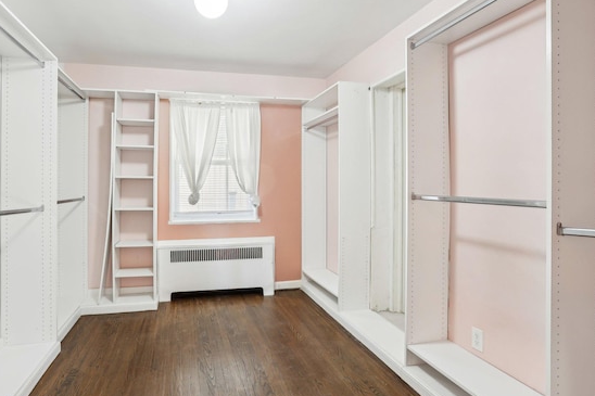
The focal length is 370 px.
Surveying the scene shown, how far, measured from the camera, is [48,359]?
2466 mm

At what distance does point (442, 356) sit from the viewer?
7.53ft

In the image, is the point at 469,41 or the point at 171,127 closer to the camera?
the point at 469,41

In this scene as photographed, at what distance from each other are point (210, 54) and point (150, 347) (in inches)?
108

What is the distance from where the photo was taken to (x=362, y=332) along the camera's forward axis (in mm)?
2965

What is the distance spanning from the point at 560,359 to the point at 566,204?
1.96 feet

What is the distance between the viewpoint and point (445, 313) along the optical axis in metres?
2.55

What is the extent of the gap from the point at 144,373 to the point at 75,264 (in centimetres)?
180

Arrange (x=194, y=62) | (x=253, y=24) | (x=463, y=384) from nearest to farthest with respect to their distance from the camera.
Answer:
(x=463, y=384)
(x=253, y=24)
(x=194, y=62)

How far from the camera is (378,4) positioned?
2.75 metres

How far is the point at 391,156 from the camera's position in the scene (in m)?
3.38

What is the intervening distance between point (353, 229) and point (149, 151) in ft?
7.66

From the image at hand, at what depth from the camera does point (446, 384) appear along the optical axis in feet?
7.33

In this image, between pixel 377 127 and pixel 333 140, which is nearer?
pixel 377 127

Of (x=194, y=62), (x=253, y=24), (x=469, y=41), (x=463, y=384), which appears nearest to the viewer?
(x=463, y=384)

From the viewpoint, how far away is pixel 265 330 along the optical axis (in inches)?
125

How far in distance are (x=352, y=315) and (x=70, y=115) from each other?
3.35 meters

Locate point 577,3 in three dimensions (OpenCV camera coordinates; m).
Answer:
(1.12, -0.78, 1.52)

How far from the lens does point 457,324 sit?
2.50 m

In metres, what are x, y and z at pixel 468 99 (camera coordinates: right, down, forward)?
(1.08, -0.63, 2.39)

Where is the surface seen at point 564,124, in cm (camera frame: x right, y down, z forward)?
(103, -29, 148)

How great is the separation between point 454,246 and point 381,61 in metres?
1.82

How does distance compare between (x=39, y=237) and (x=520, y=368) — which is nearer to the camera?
(x=520, y=368)
